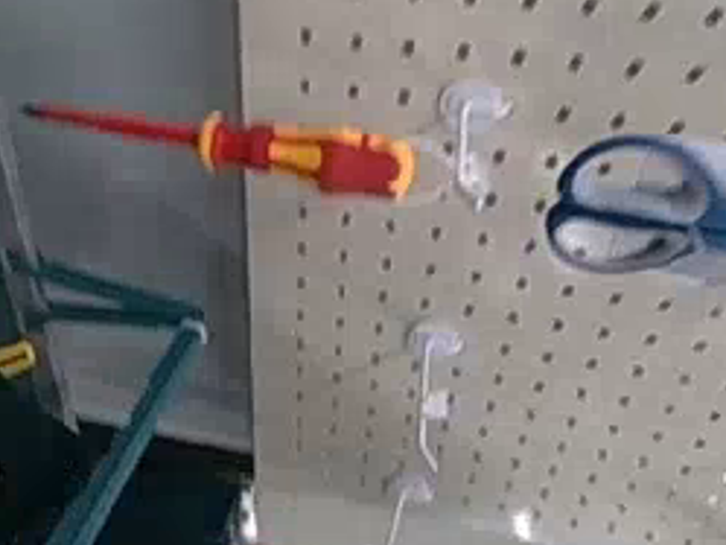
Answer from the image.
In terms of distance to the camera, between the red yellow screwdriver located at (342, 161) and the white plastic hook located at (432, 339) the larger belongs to the white plastic hook.
